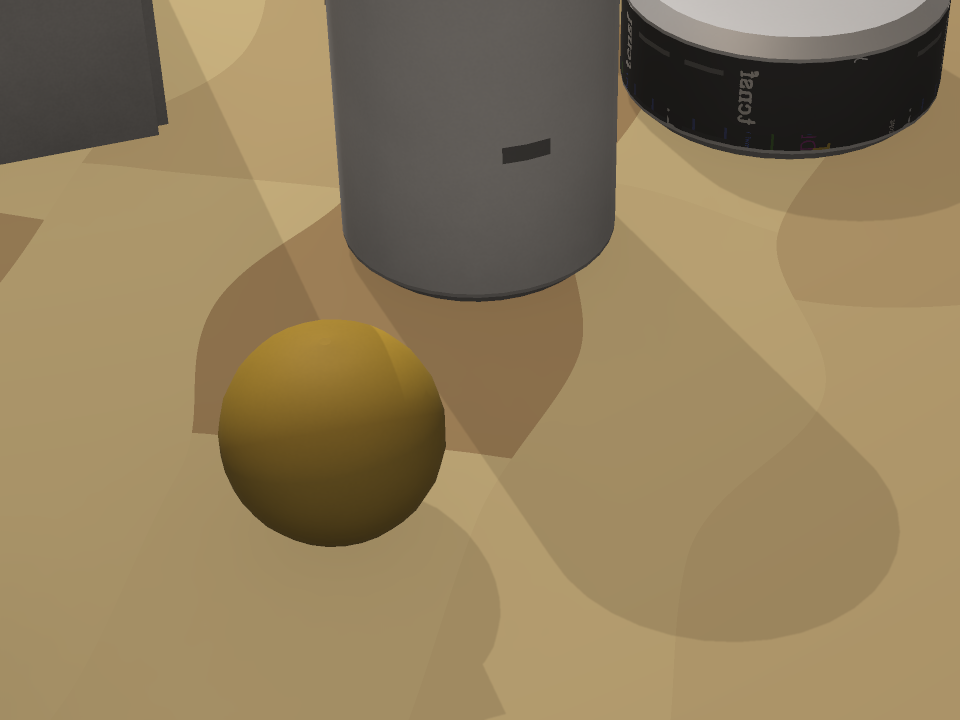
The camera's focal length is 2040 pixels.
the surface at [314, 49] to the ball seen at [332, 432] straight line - 21.8 cm
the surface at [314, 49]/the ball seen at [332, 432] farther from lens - The surface at [314, 49]
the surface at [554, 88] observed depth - 44.1 cm
